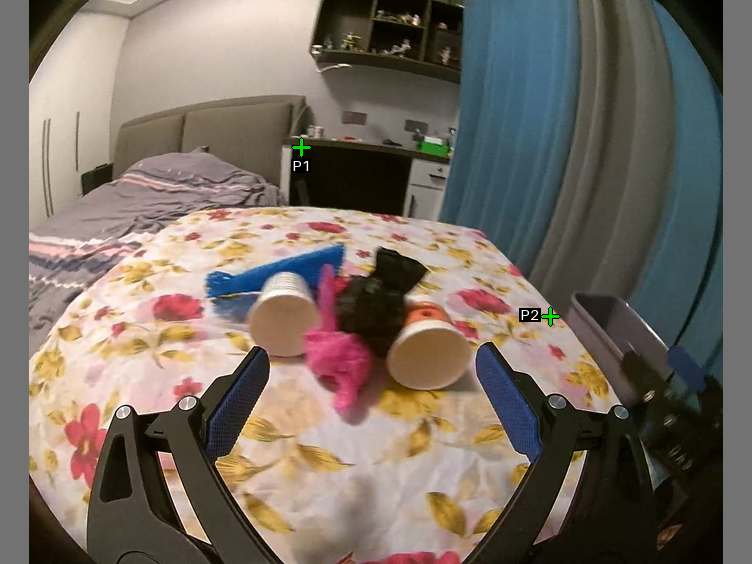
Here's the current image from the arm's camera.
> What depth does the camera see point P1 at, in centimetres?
139.8
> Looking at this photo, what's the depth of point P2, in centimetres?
37.0
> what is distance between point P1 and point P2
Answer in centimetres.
151.0
